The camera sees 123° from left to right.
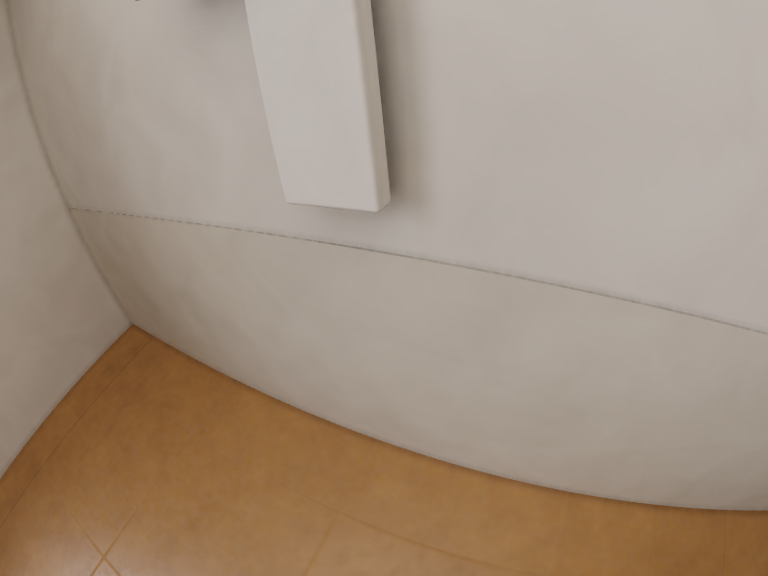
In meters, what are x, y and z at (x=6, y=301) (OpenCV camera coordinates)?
(-2.347, 0.084, 1.330)

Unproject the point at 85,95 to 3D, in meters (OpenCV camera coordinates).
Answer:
(-1.201, -0.774, 0.933)

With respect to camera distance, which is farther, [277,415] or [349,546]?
[277,415]

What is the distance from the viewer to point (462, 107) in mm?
555

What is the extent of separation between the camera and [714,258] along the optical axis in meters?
0.48

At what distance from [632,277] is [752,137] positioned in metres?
0.37

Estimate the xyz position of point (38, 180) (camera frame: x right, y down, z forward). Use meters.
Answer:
(-2.153, -0.670, 1.412)

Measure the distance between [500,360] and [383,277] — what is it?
37.6 cm

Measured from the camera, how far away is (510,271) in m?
0.73

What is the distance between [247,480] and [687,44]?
6.543 ft

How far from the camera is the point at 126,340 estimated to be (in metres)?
2.19

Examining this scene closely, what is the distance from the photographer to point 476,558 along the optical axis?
3.527 feet

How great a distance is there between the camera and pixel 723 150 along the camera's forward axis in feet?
1.22

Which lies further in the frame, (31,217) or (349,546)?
(31,217)

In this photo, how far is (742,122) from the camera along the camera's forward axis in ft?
1.07

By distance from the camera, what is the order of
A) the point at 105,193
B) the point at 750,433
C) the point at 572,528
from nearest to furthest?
the point at 750,433
the point at 572,528
the point at 105,193

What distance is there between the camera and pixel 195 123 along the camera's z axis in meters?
0.82

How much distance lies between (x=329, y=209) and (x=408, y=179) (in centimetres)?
22.5

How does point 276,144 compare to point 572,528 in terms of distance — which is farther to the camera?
point 572,528

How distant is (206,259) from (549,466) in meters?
1.50

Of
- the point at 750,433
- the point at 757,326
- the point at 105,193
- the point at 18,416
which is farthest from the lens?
the point at 18,416

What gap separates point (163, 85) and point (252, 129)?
37.0 cm

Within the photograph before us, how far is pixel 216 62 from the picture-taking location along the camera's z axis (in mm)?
670
